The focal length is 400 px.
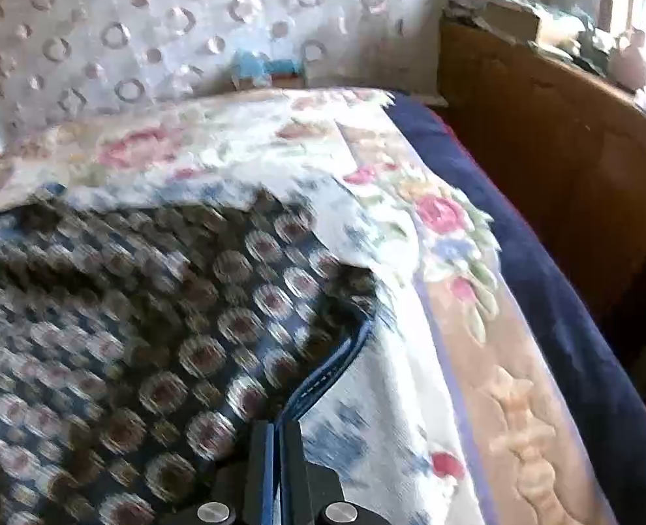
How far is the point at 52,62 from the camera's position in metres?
1.573

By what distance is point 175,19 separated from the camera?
5.319 feet

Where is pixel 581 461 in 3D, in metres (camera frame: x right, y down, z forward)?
(0.317, 0.213, 0.377)

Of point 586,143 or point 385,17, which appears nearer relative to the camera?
point 586,143

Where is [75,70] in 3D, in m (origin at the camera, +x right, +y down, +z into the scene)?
(-1.164, -1.026, 1.636)

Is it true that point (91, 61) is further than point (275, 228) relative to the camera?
Yes

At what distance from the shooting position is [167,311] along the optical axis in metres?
0.200

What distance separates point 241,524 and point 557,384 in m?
0.538

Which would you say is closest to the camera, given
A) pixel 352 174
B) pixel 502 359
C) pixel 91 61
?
pixel 502 359

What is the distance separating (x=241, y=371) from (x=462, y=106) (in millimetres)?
1916

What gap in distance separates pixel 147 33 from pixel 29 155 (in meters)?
0.917

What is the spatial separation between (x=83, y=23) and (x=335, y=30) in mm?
1192

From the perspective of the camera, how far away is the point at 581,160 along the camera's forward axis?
3.657ft

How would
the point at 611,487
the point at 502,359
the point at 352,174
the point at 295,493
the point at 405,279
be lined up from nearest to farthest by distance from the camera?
the point at 295,493
the point at 611,487
the point at 502,359
the point at 405,279
the point at 352,174

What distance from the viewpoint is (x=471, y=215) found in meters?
0.791

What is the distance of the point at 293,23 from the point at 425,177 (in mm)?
1307

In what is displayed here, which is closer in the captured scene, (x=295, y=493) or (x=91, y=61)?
(x=295, y=493)

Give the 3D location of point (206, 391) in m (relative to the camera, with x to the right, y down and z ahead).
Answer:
(-0.049, 0.054, 0.165)

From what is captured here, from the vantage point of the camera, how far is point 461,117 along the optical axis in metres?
1.804

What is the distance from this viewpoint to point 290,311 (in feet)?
0.674

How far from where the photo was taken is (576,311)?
56.6 cm

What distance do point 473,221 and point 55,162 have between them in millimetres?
1149

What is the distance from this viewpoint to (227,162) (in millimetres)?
969
